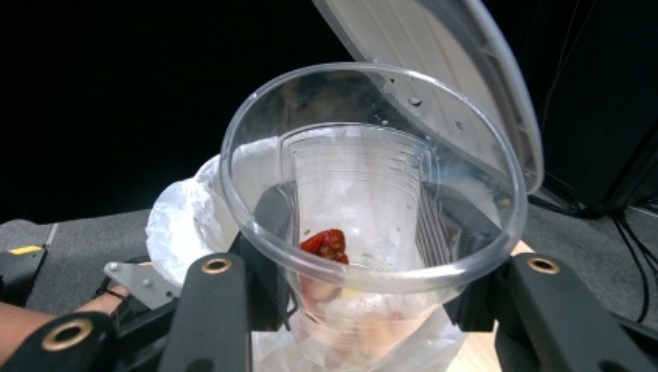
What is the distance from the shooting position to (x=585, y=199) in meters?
1.529

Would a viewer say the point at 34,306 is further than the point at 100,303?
Yes

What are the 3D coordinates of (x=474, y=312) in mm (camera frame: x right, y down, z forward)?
(34, 29, 78)

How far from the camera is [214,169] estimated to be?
10.49 inches

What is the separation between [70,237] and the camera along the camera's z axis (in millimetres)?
1369

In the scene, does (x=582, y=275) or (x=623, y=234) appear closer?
(x=582, y=275)

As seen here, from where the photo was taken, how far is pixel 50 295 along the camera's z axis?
115.6cm

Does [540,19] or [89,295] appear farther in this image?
[540,19]

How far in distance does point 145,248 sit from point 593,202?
193.6cm

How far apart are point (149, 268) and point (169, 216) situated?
0.255 feet

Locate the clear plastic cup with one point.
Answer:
[365,216]

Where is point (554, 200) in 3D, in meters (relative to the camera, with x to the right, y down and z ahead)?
(1.100, 0.074, 1.630)

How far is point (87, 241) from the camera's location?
1.355m

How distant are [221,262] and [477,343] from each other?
430 millimetres

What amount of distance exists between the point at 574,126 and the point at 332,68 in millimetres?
1717

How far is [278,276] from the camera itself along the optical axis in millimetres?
75

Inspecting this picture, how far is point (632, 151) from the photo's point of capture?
1.320 metres

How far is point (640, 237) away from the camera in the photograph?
1448 millimetres
